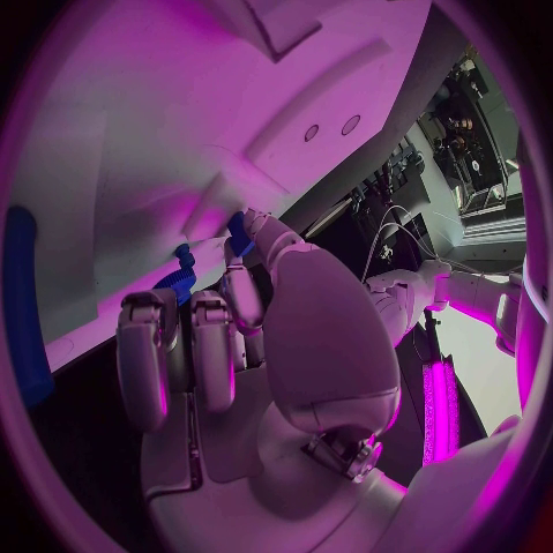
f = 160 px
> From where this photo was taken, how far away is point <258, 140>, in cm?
around 7.7 centimeters
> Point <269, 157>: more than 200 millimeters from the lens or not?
no
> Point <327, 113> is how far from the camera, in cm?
around 7.7 centimeters
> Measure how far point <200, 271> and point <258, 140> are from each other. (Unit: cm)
around 16.8 centimeters
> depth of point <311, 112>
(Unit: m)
around 0.070 meters
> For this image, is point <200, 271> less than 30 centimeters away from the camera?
yes
